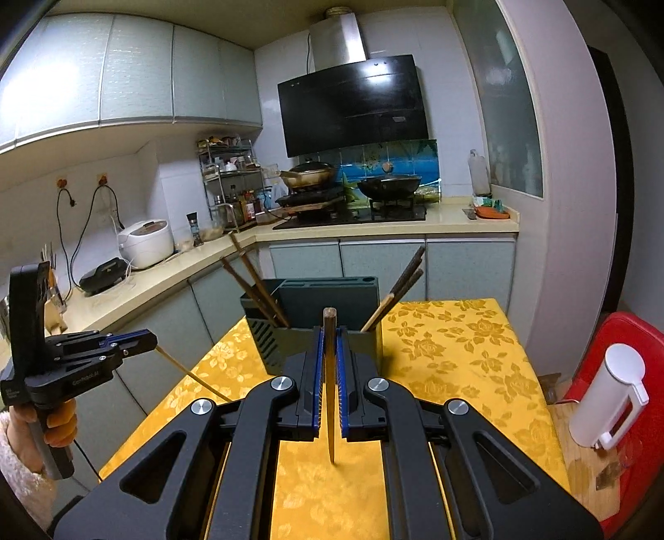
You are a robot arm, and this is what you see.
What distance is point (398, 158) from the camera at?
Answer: approx. 53 inches
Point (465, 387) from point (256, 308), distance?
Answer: approx. 14 inches
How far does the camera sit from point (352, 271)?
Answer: approx. 43 inches
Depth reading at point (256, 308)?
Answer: approx. 15 inches
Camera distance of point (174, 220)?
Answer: approx. 45 inches
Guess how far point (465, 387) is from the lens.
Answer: approx. 13 inches
